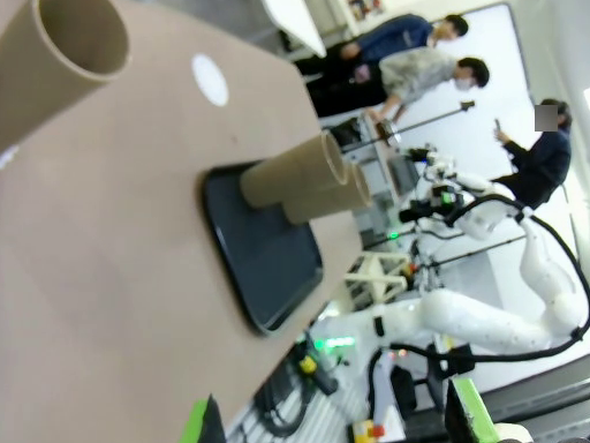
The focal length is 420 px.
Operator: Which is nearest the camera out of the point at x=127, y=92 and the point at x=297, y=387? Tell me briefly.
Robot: Looks like the point at x=127, y=92.
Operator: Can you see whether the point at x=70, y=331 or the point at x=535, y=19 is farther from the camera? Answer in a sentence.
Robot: The farther one is the point at x=535, y=19.
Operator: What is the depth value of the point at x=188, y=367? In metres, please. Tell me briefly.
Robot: 0.442 m from the camera.
